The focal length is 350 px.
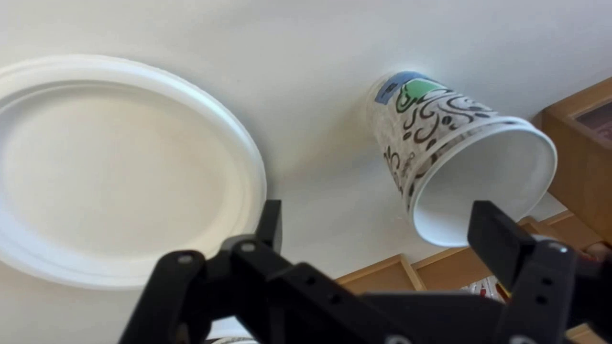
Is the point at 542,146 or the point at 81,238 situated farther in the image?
the point at 81,238

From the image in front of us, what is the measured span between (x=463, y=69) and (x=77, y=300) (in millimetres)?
425

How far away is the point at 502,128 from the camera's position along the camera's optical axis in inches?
6.95

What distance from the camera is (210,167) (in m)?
0.29

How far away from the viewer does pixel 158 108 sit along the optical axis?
0.26 meters

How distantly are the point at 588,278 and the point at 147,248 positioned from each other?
33.0 centimetres

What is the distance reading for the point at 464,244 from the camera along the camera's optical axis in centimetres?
22.8

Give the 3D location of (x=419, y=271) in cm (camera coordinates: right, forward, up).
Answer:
(13.7, 43.2, -12.1)

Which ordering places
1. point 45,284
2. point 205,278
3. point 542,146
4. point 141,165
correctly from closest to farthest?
point 205,278 → point 542,146 → point 141,165 → point 45,284

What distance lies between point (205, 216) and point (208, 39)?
0.527 ft

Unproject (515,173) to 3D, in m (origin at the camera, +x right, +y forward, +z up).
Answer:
(0.123, 0.208, 0.000)

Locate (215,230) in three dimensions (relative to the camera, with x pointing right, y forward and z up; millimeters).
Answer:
(-89, 336, -55)

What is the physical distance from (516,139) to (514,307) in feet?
0.46

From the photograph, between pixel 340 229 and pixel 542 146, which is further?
pixel 340 229

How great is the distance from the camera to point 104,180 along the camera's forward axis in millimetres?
282

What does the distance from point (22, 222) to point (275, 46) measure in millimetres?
251

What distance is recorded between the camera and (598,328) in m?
0.11

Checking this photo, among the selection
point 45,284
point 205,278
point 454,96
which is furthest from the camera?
point 45,284

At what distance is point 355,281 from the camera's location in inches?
16.47

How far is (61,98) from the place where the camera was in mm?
239

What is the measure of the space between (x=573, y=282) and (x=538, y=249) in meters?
0.02

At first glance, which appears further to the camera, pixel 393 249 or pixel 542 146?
pixel 393 249

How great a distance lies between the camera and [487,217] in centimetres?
14.3
